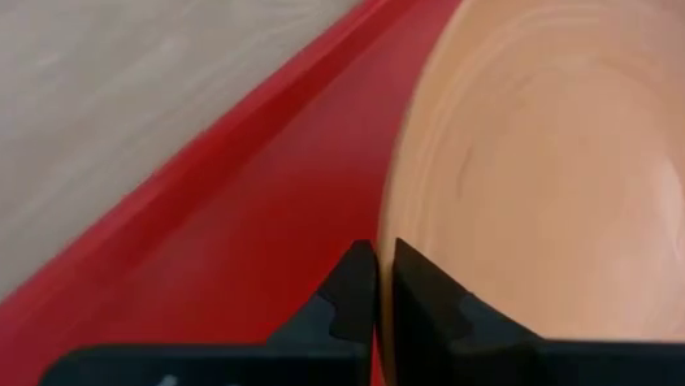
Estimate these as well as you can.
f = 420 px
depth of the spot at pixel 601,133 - 15.7 centimeters
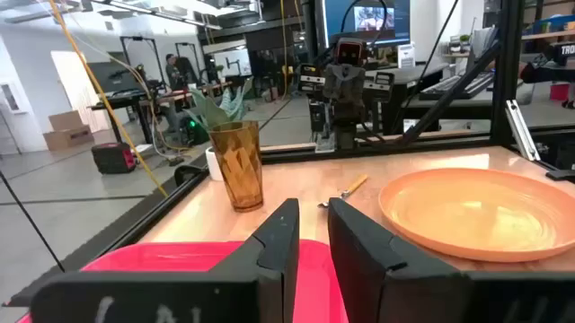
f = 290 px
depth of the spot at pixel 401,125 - 100.2 centimeters
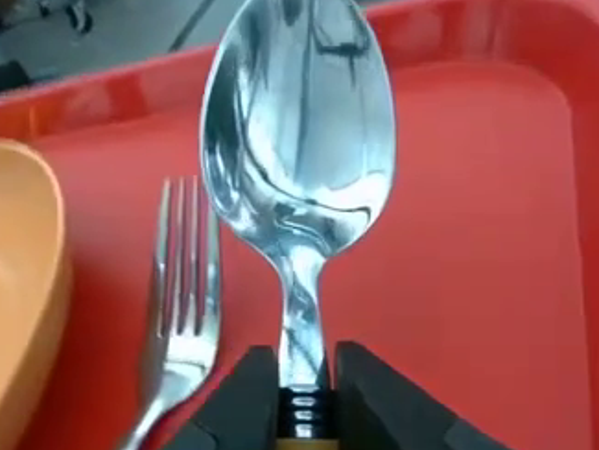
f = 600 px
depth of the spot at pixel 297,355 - 10.2 centimeters
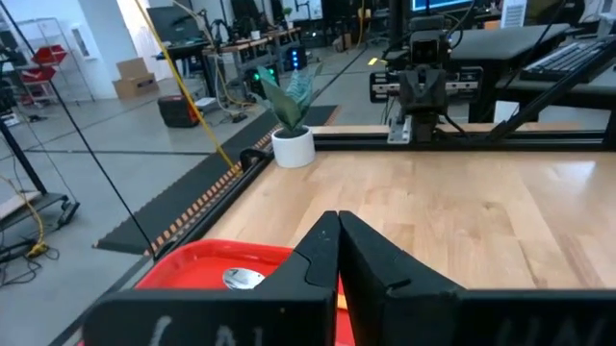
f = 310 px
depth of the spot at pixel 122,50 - 557.5 centimeters
